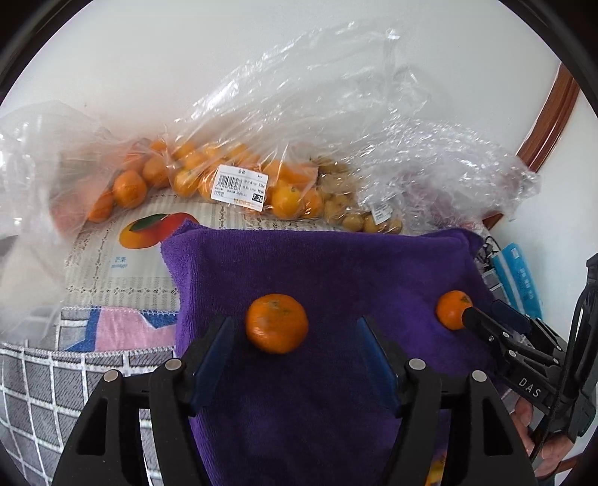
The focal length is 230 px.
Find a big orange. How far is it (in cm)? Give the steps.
Position in the image: (275, 319)
Edges: (245, 323), (307, 323)
Apparent size = 307 - 245 = 62 px
Actual size ≈ 4.1 cm
Depth = focal length * actual size / apparent size = 230 * 4.1 / 62 = 15.2 cm
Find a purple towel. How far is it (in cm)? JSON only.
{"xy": [302, 417], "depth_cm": 13.3}
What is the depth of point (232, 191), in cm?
21.5
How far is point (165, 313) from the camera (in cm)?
15.3
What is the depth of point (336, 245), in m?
0.20
